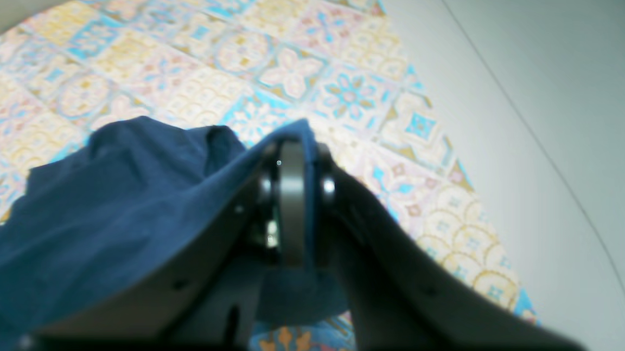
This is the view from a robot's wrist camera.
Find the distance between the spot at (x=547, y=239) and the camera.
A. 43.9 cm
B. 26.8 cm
B.
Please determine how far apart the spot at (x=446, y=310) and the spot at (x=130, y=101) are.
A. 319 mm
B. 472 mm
B.
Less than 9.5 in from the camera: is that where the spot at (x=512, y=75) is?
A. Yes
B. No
B.
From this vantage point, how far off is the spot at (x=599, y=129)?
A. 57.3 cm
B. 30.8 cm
B.
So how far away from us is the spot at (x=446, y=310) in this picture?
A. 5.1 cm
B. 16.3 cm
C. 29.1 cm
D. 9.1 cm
A.
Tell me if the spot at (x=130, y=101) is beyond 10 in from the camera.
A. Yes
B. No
A.
